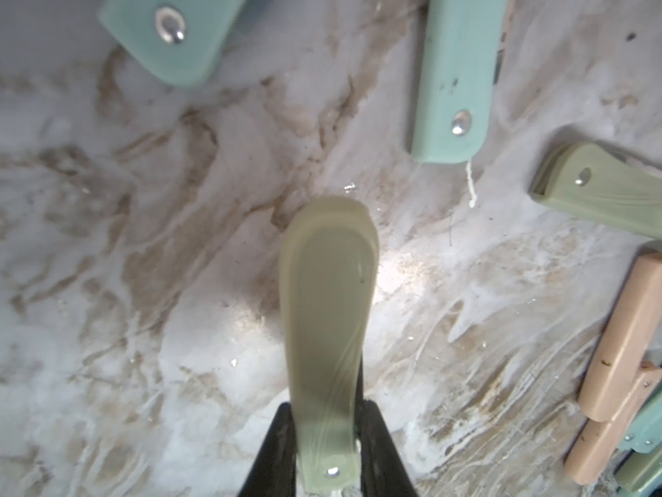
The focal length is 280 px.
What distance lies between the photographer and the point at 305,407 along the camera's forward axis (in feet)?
0.26

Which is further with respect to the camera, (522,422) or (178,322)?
(522,422)

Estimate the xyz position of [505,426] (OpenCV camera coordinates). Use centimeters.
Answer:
(10.4, 10.0, 16.4)

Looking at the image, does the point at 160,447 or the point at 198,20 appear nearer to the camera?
the point at 198,20

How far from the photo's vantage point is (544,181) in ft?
0.34

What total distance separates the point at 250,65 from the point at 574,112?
0.11m

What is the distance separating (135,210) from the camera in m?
0.08

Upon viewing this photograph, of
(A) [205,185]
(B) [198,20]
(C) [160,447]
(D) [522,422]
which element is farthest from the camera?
(D) [522,422]

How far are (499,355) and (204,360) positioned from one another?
0.14 m

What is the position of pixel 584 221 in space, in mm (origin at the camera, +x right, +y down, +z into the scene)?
(105, -10, 117)

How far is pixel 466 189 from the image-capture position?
3.99 inches

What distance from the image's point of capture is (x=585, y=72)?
0.307 feet

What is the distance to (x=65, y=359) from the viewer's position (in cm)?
9.6

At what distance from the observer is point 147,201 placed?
0.272ft

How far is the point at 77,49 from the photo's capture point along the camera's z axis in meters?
0.07

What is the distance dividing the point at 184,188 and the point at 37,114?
36 mm

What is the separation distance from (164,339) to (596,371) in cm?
21.3

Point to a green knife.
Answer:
[329,301]
